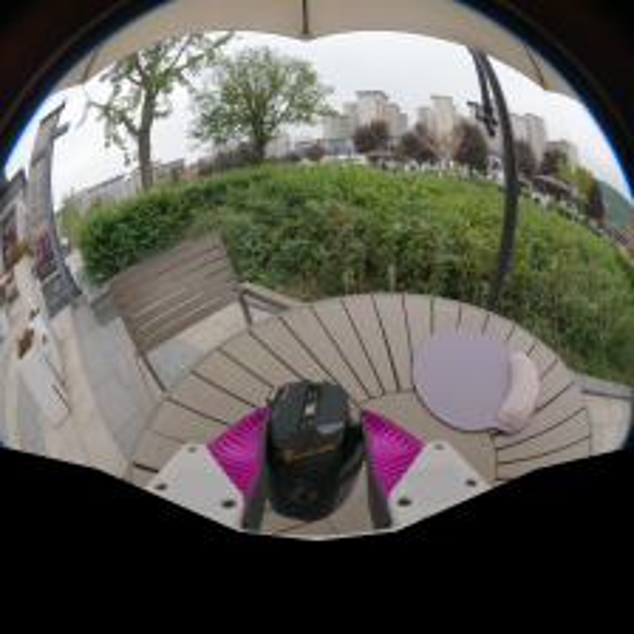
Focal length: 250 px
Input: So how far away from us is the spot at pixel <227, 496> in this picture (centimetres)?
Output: 6.4 centimetres
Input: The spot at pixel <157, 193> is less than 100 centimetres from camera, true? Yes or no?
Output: no
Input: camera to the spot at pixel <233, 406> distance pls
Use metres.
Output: 0.346 metres
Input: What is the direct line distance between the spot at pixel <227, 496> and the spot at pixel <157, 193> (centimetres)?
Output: 347.5 centimetres
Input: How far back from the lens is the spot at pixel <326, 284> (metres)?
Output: 1.958 metres
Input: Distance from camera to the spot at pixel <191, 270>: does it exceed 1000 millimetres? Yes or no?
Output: no
